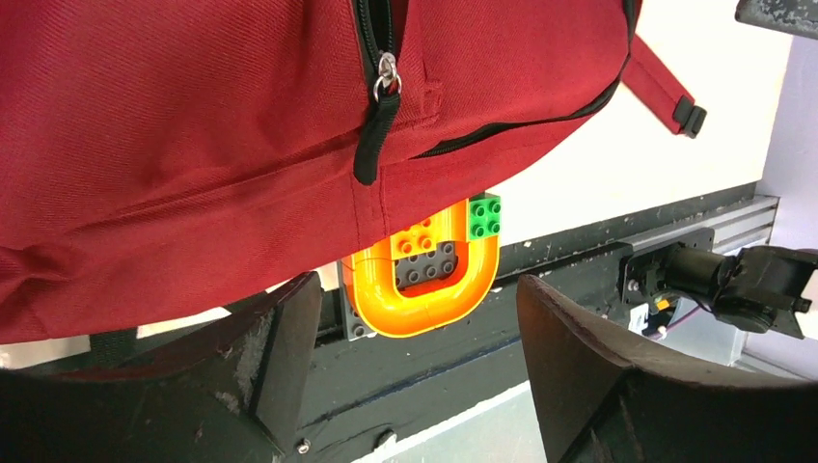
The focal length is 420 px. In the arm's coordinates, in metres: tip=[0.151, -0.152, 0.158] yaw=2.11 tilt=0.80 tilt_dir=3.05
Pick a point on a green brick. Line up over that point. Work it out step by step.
Green brick: at (485, 216)
Where the gripper would land: (323, 228)
Gap right in the image ≈ 0.137 m
Gap up in the image ≈ -0.013 m (as if seen from straight overhead; perspective puts the point's pixel above the landing spot)
Image right, in the arm's axes = (cos(yaw), sin(yaw)) = (cos(2.11), sin(2.11)) = (-0.513, 0.858)
Image up, in the arm's axes = (-sin(yaw), cos(yaw)) = (-0.858, -0.513)
Move = gap right * image right + gap up * image up = 0.137 * (-0.513, 0.858) + (-0.013) * (-0.858, -0.513) = (-0.059, 0.124) m
Goal = tip + move = (0.151, -0.152) + (-0.059, 0.124) = (0.092, -0.028) m
Distance to move = sqrt((-0.059)^2 + 0.124^2) = 0.137 m
Lined up before moving (within 0.02 m)? 0.137 >= 0.02, so no
